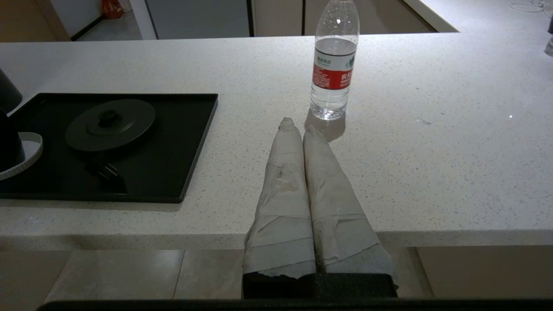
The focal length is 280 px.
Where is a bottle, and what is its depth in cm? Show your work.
Pixel: (337, 36)
Edge pixels: (314, 57), (354, 61)
Apparent size = sqrt((354 - 314)**2 + (61 - 57)**2) = 40 px
Physical size ~ 5.9 cm
Distance from the camera = focal length * physical size / apparent size = 280 * 5.9 / 40 = 41.3 cm
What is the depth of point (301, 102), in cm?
50.6
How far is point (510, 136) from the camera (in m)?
0.43
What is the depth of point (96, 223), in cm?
33.3
